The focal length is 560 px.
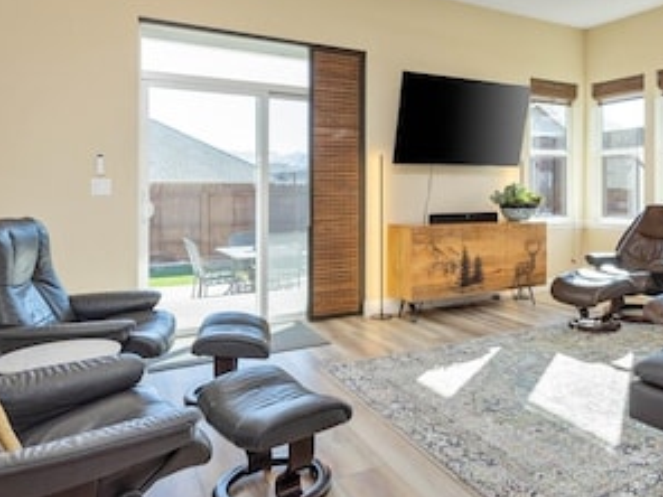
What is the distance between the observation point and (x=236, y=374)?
7.93ft

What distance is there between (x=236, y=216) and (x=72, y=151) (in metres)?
1.22

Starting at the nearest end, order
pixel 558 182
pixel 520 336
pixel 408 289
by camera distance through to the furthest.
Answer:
pixel 520 336 < pixel 408 289 < pixel 558 182

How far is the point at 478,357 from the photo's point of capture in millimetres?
3729

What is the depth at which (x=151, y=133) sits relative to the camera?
4581mm

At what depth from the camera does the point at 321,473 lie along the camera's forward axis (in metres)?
2.38

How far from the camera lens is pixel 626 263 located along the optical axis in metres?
4.53

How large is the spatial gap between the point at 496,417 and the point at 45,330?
2.05 m

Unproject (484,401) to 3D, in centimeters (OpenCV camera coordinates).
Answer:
(84, 81, 297)

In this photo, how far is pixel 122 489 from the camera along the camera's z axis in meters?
1.81

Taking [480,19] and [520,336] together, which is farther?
[480,19]

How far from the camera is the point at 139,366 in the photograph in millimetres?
2277

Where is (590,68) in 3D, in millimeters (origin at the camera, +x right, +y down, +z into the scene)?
(2935, -2042, 5731)

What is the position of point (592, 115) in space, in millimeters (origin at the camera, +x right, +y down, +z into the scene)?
(2984, -1516, 5815)

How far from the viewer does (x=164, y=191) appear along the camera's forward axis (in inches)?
184

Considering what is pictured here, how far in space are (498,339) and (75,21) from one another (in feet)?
12.0

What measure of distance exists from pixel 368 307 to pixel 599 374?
2.31m

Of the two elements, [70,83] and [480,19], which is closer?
[70,83]

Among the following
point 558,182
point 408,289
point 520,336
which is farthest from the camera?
point 558,182

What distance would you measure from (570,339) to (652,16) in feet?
11.3

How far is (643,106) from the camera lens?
200 inches

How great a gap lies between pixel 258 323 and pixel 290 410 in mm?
1051

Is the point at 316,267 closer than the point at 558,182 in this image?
Yes
